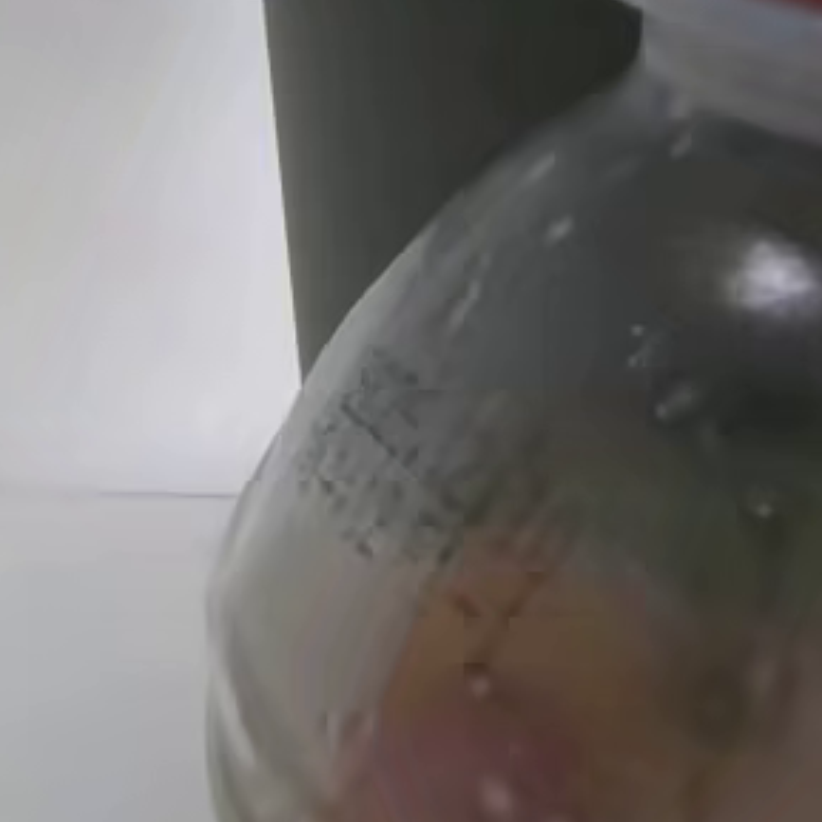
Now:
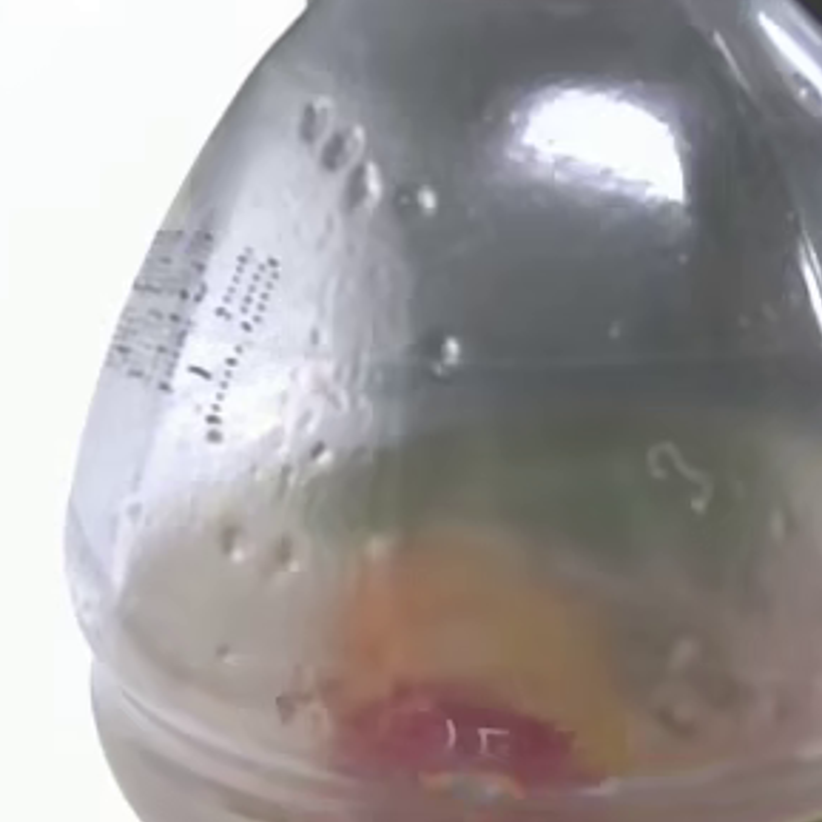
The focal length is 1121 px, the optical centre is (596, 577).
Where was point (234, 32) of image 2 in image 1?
hidden
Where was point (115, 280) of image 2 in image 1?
[146, 318]
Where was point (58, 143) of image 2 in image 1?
[119, 182]
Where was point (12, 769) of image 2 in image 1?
out of view
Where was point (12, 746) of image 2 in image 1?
out of view
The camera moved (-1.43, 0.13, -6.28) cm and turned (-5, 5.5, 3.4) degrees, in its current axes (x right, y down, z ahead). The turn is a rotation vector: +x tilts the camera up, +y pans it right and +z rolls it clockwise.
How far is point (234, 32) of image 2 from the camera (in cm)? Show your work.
Match in image 1: hidden, so can't triangulate
Estimated depth ≈ 60.5 cm
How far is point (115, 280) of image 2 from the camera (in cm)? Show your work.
Match in image 1: (146, 318)
Lens distortion: small
Without the rotation = (146, 318) rotated by (5, -5.5, -3.4) degrees = (-16, 231)
Parallax in x = -16 - 115 = -131 px
Pixels from centre = -16 - 596 = -612 px
Depth = (focal length × move right - pixels from centre × move ahead) / parallax = (1121 × (-1.43) - (-612) × (-6.28)) / (-131) = (-1603.03 - 3843.36) / (-131) = -5446.39 / (-131) = 41.6 cm
